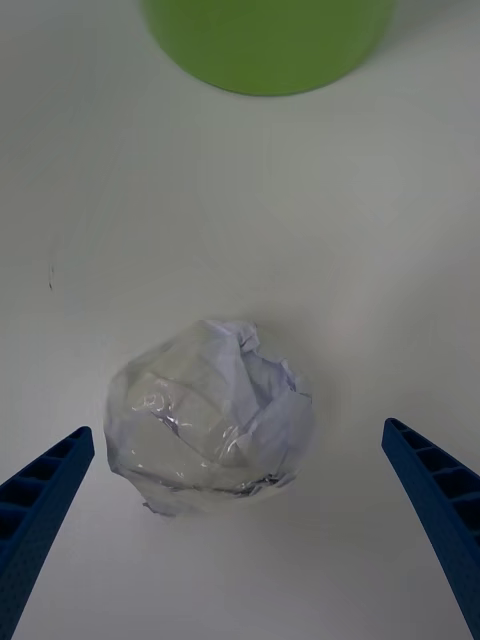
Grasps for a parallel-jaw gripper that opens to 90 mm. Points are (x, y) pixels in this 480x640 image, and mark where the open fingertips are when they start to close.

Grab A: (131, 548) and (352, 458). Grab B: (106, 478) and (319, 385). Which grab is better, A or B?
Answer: B

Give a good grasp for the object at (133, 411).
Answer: [[157, 321], [263, 522]]

